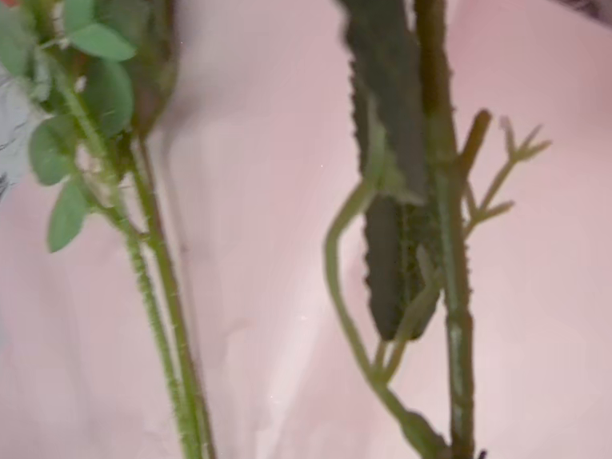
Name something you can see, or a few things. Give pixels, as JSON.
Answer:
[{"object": "pink rose stem", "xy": [460, 311]}]

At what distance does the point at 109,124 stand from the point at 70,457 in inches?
9.81

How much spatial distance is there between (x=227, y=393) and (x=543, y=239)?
0.19m

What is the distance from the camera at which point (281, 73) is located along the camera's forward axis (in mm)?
248

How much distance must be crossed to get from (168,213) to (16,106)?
177mm

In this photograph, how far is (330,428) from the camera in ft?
0.82

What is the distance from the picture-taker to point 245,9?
26.0 centimetres

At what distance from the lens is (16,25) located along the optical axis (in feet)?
0.90

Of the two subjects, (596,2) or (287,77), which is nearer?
(596,2)

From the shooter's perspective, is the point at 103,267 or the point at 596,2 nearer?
the point at 596,2

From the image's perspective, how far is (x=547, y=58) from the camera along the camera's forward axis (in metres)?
0.16

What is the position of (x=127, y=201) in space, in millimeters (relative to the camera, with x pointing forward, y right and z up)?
(344, -92, 16)

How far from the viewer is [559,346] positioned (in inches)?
6.65

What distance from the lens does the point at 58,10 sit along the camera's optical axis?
9.97 inches

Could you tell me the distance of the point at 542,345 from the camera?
0.568 feet

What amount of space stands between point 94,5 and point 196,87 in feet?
0.20

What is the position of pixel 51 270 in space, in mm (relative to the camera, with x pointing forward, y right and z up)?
(419, -156, -23)
